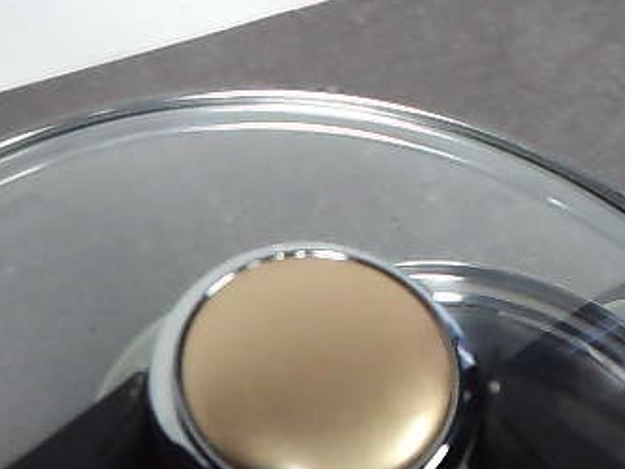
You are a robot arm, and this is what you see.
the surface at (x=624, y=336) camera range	0.17 m
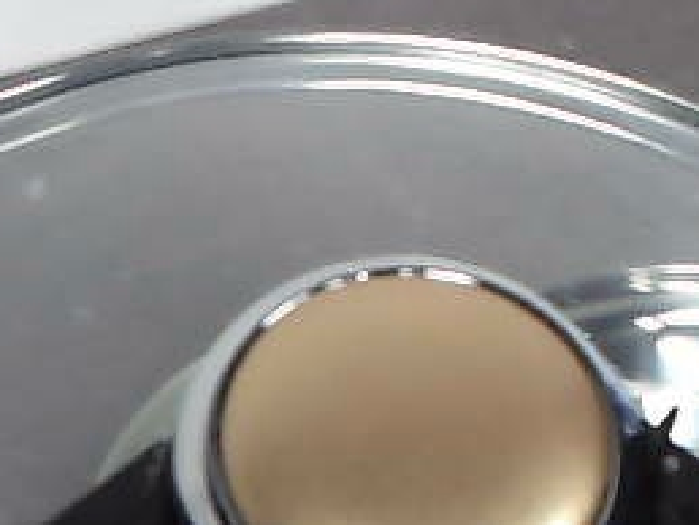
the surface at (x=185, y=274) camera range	0.18 m
